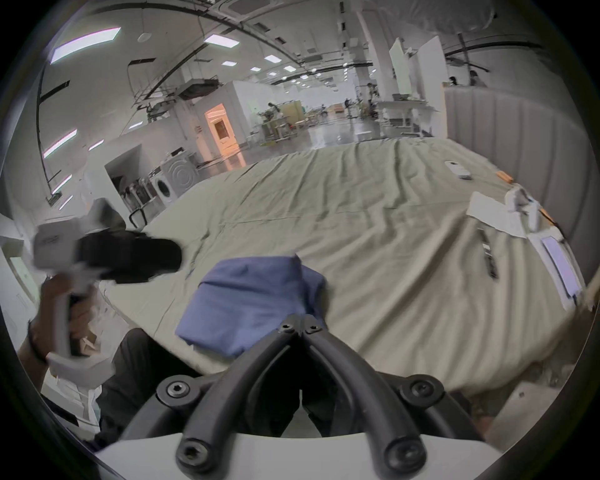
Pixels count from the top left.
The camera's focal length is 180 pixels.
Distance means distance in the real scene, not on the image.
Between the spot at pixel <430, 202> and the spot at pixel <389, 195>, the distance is 110 mm.
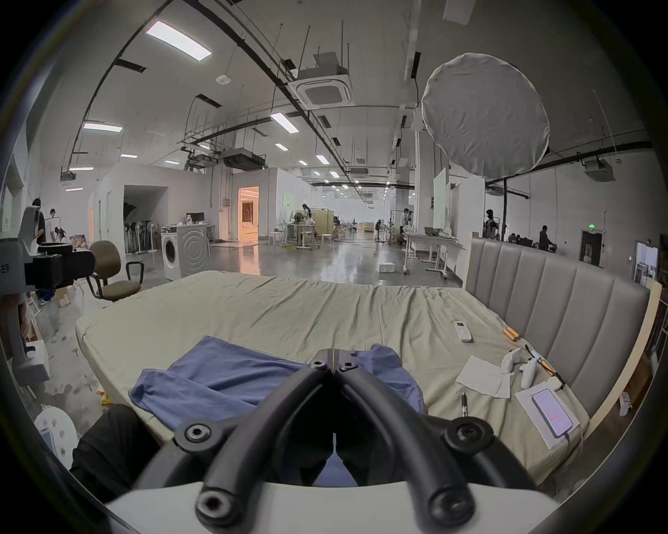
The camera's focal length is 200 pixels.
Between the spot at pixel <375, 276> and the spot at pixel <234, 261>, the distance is 3084 mm.
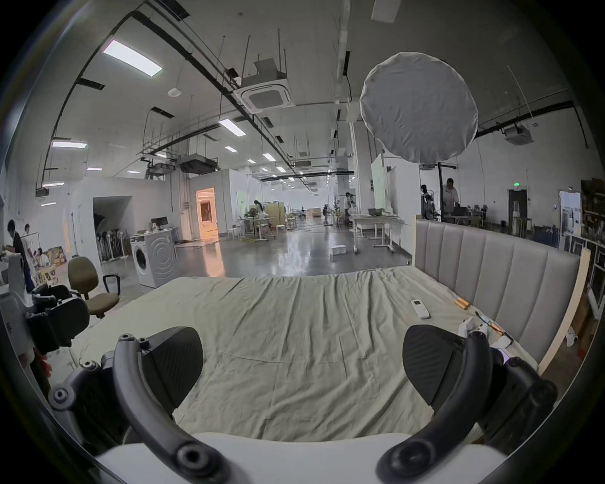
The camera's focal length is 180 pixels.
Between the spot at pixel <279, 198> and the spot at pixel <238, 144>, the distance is 3252 mm.
